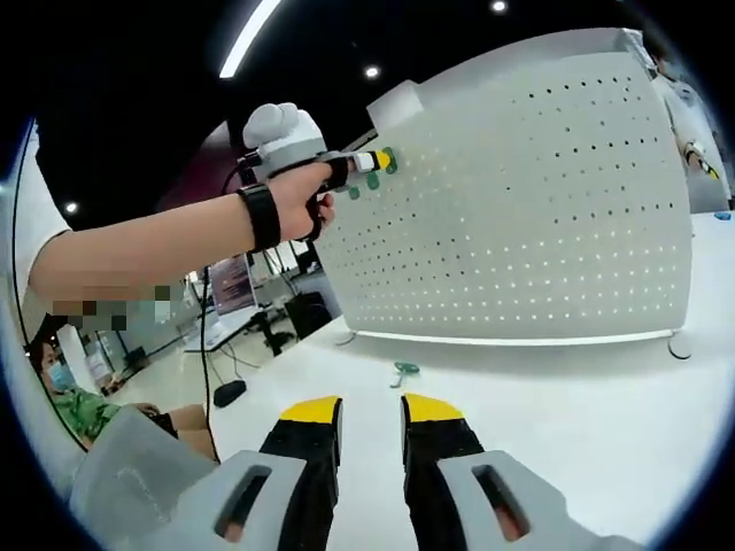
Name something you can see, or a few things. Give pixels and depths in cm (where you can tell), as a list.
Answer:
- pegboard [540,208]: 23.2 cm
- hooks [392,162]
- white table [575,392]

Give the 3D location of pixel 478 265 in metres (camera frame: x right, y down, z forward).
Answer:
(0.153, -0.026, 0.324)

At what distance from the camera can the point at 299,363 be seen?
55.4 cm

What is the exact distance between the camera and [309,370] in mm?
502

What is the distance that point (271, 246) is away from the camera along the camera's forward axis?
190mm

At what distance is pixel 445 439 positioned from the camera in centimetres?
6.8

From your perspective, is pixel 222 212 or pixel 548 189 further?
pixel 548 189

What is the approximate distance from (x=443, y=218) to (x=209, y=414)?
2.013 ft

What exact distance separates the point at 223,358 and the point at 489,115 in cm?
406.5

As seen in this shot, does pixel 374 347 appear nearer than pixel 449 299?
No

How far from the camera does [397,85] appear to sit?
7.003ft

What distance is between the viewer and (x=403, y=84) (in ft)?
6.87

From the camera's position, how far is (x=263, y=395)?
0.45 meters

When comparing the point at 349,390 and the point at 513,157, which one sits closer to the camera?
the point at 513,157

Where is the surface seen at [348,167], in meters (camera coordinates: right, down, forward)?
(-0.025, -0.129, 0.244)

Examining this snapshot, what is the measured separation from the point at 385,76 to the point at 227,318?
10.672 feet

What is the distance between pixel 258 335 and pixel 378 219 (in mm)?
4129

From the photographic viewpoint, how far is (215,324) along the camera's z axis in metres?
0.87
